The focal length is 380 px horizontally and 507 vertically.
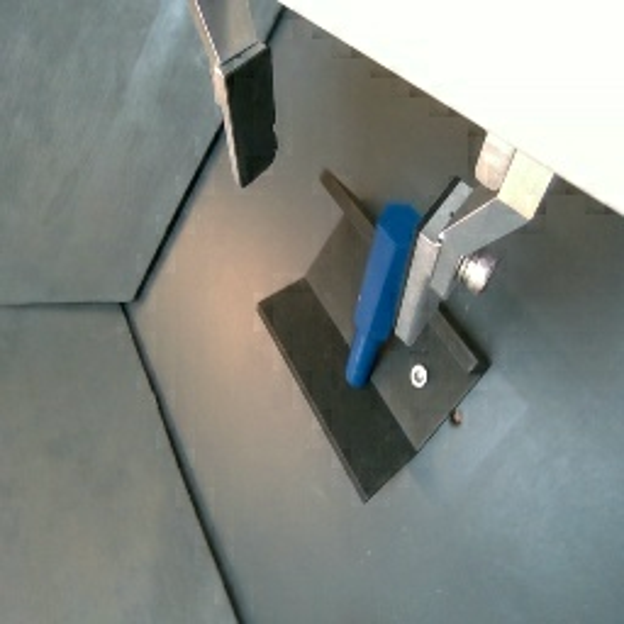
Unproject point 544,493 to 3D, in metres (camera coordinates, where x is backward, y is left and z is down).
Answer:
(-0.196, -0.125, 0.071)

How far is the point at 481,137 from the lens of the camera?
8.99 inches

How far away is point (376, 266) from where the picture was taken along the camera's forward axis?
0.578 feet

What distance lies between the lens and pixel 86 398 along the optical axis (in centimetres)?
35.9

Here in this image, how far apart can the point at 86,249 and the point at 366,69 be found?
0.30 metres

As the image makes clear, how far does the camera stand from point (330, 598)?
25.6cm

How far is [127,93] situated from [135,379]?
0.20 m

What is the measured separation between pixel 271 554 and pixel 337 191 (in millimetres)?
205

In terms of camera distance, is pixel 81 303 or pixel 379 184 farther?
pixel 81 303

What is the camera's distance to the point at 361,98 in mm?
275

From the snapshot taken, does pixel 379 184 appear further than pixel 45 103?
No

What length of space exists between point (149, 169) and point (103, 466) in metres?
0.21

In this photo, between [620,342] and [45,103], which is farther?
[45,103]

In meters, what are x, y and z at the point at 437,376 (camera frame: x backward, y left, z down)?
(-0.224, -0.078, 0.029)

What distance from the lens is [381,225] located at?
16.5 cm

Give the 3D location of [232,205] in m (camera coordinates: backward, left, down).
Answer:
(-0.338, 0.064, -0.071)

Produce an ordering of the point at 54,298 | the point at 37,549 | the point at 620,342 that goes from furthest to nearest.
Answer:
1. the point at 54,298
2. the point at 37,549
3. the point at 620,342

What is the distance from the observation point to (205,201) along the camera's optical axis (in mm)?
357

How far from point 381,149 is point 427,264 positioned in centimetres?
17.5

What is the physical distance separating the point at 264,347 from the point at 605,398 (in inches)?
8.54

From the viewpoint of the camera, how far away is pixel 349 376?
239 mm

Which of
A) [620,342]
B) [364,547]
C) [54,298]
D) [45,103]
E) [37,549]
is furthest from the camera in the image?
[54,298]

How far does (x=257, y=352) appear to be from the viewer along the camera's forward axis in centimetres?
30.8
